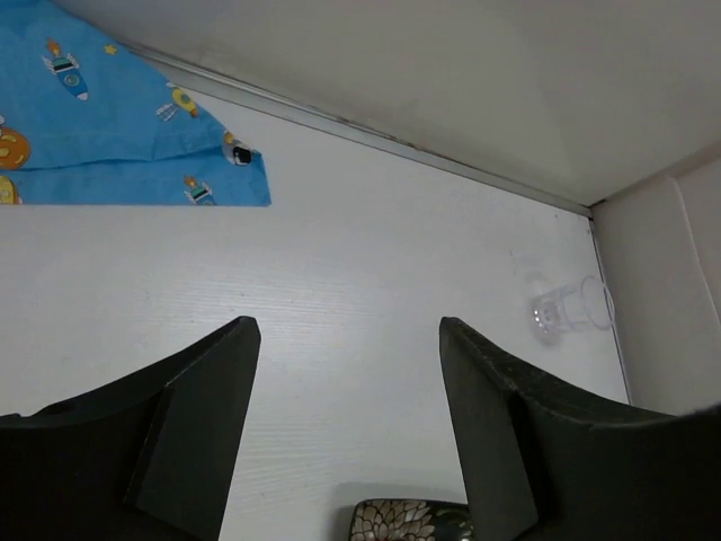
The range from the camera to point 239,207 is 0.471 m.
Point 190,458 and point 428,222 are 0.558 m apart.
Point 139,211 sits 0.414 m from the camera.
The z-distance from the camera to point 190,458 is 0.093 m.
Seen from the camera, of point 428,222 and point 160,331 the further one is point 428,222.
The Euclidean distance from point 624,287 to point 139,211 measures 0.861 m.
